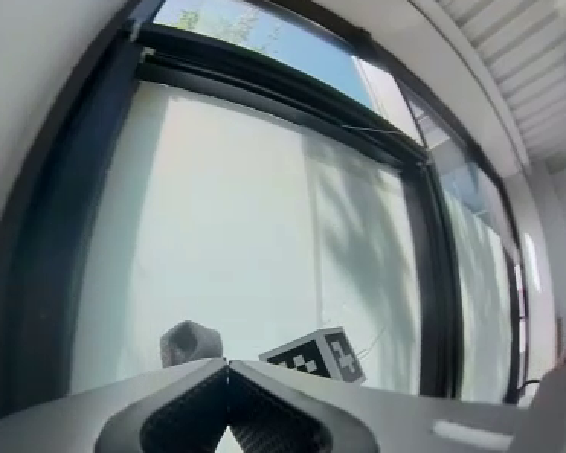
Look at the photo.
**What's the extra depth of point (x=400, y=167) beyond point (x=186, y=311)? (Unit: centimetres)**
~44.6 cm.

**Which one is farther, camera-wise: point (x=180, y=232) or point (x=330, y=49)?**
Point (x=330, y=49).

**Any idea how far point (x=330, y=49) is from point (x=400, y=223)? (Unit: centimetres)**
~84.2 cm.

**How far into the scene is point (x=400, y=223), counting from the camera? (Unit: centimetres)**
~68.1 cm.

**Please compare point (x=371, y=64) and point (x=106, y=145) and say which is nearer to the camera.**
Point (x=106, y=145).

